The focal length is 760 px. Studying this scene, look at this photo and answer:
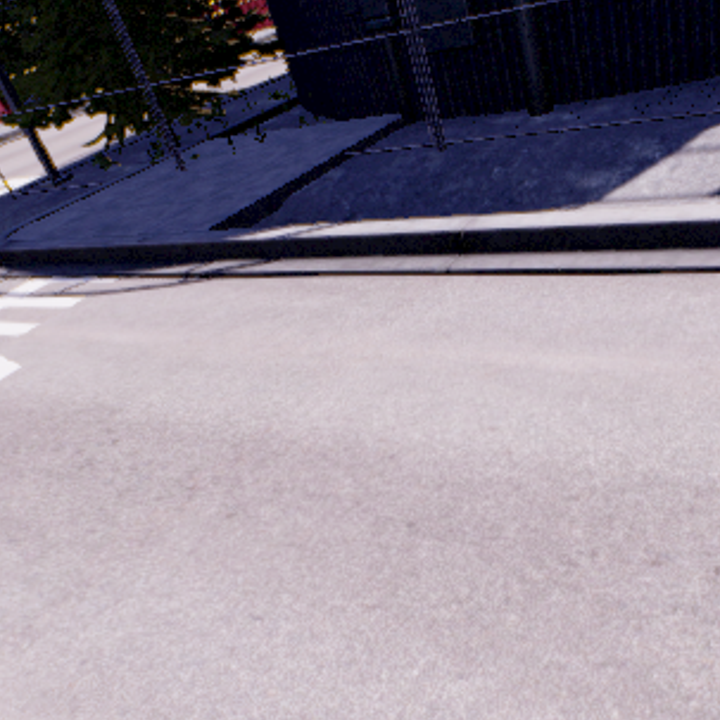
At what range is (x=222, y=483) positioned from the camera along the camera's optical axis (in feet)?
17.4

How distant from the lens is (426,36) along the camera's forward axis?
12.3 meters

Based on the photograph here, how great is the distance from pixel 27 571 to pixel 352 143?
29.7 ft

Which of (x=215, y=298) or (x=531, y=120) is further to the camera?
(x=531, y=120)

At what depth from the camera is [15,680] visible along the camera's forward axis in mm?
4138

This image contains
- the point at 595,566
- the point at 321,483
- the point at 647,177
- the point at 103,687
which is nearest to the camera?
the point at 595,566

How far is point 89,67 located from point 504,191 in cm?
949

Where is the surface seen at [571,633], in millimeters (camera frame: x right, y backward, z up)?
(949, -3176, -1228)

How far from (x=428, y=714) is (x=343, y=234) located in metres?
6.16

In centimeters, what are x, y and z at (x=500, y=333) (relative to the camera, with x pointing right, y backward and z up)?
(113, -602, 18)

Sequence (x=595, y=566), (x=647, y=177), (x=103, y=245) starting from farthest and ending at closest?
(x=103, y=245)
(x=647, y=177)
(x=595, y=566)

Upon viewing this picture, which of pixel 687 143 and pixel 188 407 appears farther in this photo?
pixel 687 143

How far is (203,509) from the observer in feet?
16.7

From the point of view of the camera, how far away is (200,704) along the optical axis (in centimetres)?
354

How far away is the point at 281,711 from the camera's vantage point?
10.9ft

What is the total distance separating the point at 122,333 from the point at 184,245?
191 centimetres

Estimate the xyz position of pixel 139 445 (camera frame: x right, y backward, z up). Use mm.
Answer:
(-1676, -6198, -713)

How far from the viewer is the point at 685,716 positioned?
2.63m

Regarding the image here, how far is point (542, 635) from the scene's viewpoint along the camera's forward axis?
3.22m

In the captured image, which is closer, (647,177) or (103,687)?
(103,687)

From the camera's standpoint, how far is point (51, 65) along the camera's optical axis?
16.1m

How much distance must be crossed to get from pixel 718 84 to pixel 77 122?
24.8 metres

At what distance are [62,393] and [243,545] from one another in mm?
3757
